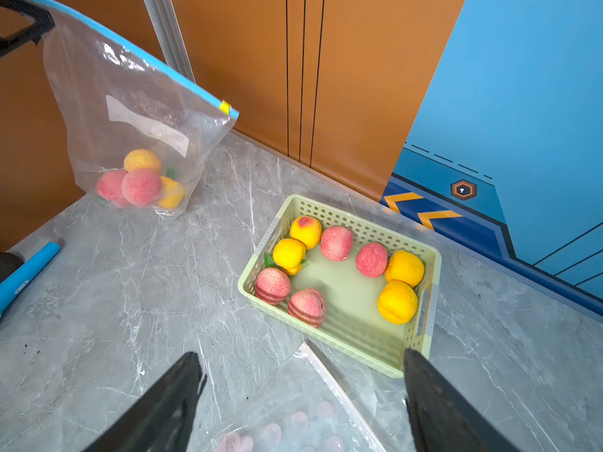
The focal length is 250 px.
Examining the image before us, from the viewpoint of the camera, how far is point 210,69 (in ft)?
2.120

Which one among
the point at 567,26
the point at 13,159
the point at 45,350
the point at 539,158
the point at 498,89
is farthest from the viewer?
the point at 13,159

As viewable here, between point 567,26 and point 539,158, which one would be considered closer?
point 567,26

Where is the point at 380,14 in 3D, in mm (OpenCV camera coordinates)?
(119, -295, 374)

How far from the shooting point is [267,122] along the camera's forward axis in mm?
667

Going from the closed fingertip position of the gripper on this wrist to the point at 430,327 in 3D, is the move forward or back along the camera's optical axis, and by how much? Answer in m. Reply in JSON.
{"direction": "forward", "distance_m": 0.282}

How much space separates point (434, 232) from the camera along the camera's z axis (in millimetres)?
583

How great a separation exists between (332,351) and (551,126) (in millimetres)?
452

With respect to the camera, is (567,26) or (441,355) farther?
(441,355)

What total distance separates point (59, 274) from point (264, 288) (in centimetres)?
41.0

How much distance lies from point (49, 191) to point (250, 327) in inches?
21.52

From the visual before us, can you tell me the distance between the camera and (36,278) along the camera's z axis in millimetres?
484

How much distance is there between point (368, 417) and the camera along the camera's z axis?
1.275 ft

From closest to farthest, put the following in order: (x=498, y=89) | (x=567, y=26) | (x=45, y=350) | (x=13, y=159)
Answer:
1. (x=567, y=26)
2. (x=498, y=89)
3. (x=45, y=350)
4. (x=13, y=159)

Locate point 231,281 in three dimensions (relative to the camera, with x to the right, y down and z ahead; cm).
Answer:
(-13.6, 9.9, 49.3)

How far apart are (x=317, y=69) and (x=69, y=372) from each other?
647 millimetres

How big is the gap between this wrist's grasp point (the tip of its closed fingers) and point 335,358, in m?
0.374

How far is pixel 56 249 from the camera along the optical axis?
504 millimetres

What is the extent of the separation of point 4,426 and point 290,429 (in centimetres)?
41.2

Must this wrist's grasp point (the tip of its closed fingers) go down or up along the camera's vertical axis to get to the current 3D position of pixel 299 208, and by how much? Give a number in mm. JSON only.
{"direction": "up", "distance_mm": 83}

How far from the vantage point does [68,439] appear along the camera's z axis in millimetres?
365

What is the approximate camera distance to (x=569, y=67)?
1.010 ft

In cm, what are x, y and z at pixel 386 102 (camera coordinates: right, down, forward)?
(15.4, -21.0, 45.9)

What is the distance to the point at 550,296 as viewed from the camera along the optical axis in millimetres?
510

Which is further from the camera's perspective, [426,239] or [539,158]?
[426,239]

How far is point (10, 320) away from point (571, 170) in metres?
0.939

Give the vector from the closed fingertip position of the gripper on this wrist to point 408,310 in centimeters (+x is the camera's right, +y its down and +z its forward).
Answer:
(17.3, 7.9, 31.9)
